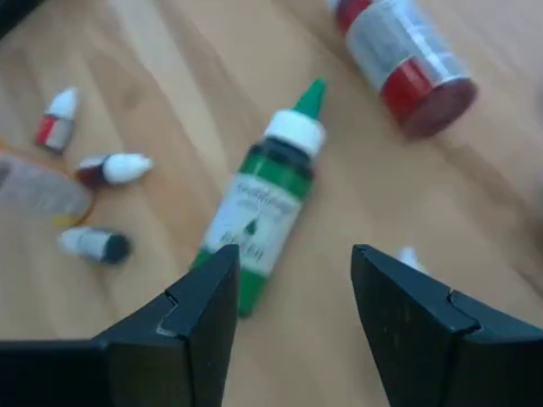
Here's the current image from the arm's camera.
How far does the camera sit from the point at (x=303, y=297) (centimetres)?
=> About 17.2 cm
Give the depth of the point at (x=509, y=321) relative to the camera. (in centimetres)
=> About 6.3 cm
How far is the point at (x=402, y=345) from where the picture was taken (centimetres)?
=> About 7.8 cm
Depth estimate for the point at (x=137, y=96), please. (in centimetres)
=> About 25.5 cm
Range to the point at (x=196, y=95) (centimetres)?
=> About 23.5 cm
